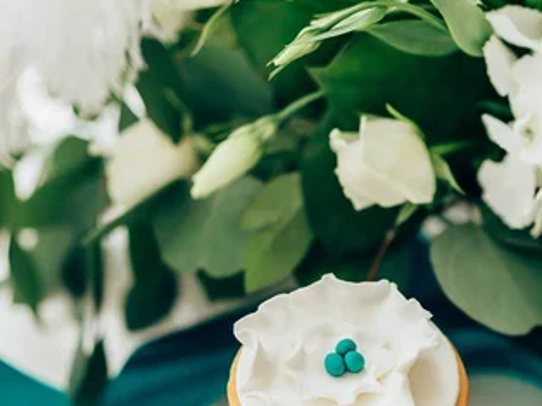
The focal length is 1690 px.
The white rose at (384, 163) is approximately four centimetres in width.
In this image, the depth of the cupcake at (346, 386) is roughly fifty-two centimetres.
